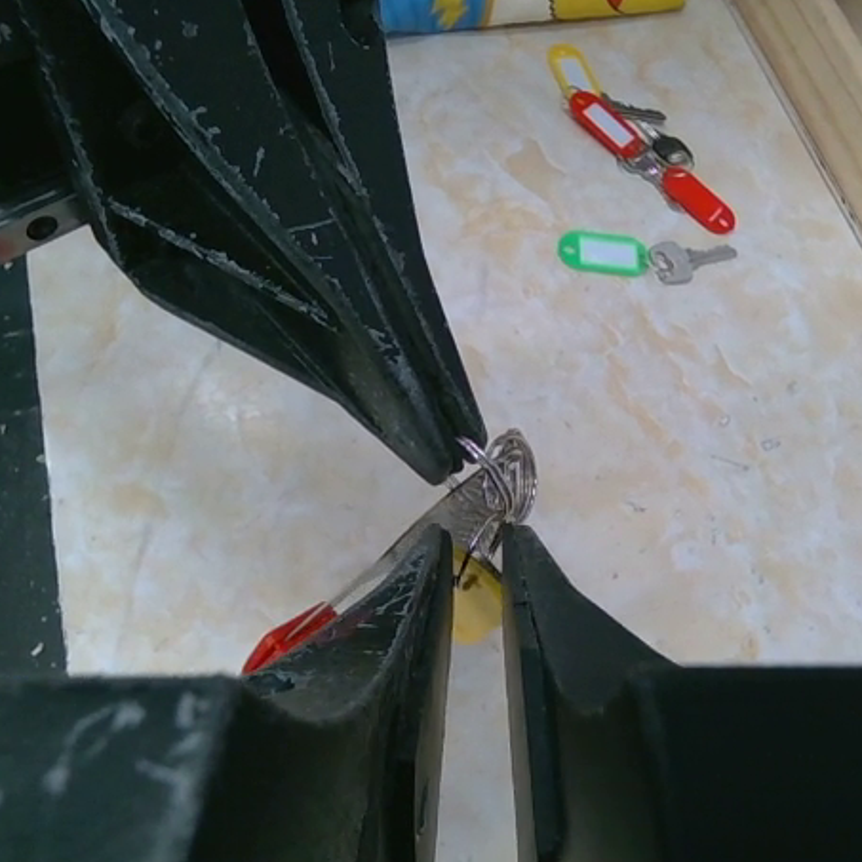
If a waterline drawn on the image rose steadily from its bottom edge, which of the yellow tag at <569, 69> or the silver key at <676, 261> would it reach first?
the silver key
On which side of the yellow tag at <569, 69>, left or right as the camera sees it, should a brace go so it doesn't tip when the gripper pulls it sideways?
left
